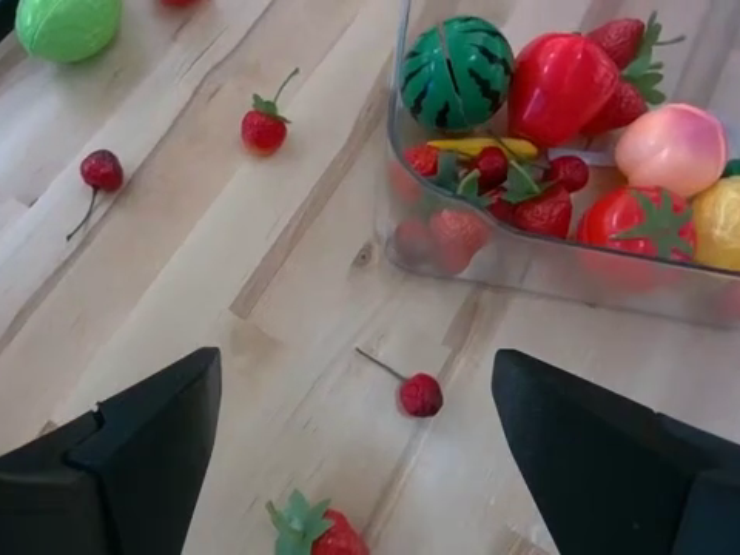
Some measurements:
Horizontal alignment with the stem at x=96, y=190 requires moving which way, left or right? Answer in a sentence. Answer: Relative to my fingers, the stem at x=96, y=190 is on my left.
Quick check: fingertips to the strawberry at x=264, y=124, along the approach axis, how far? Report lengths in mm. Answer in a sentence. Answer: Looking down the gripper's axis, the fingertips are behind the strawberry at x=264, y=124 by 207 millimetres.
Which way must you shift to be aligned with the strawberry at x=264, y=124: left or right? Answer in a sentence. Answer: Aligning the TCP with the strawberry at x=264, y=124 requires a shift to the left.
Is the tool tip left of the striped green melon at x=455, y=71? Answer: yes
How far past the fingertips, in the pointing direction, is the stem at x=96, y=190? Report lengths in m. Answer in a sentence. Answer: Only counting the approach direction, the stem at x=96, y=190 is forward of the fingertip plane by 0.196 metres.
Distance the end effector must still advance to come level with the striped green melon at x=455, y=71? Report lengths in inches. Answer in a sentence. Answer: Ignoring sideways offset, the striped green melon at x=455, y=71 is ahead of the fingertips along the tool axis by 7.3 inches.
